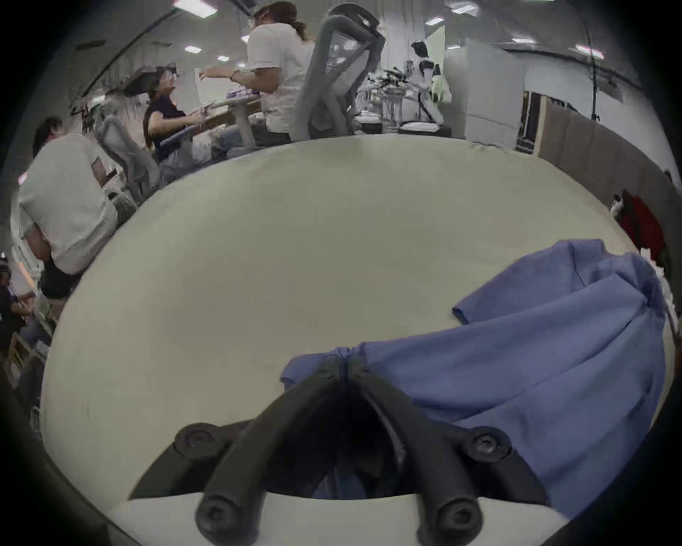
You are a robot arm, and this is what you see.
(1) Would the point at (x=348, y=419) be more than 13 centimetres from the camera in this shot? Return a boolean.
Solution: False
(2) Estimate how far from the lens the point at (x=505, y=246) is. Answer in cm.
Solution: Somewhere near 17.4 centimetres.
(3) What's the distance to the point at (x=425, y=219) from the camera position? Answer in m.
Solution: Close to 0.215 metres.
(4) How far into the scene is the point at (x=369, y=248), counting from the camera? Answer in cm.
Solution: It's 18.8 centimetres away.
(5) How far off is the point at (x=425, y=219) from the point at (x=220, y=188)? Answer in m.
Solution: Around 0.431 metres.
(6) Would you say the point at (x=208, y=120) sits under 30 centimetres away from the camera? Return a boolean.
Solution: False
